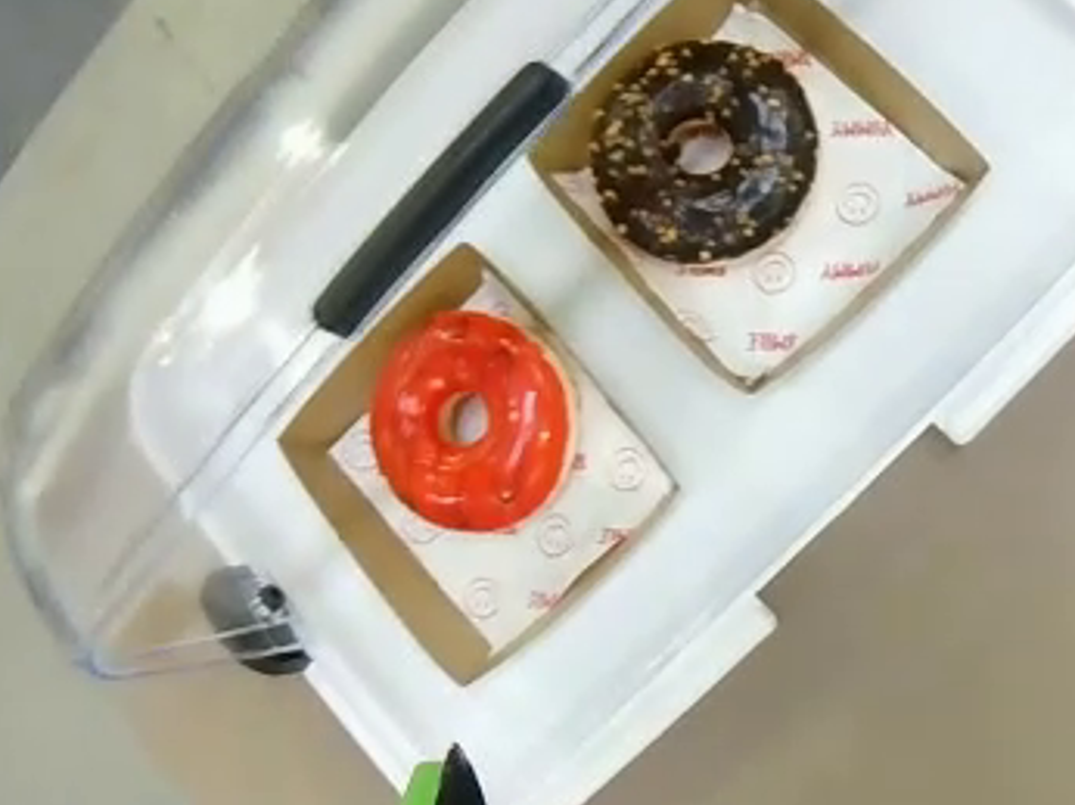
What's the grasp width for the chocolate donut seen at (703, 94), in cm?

9.1

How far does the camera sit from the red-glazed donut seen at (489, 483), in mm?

453

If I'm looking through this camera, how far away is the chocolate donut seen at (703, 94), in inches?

17.3

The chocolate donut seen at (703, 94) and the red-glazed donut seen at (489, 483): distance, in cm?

17.9

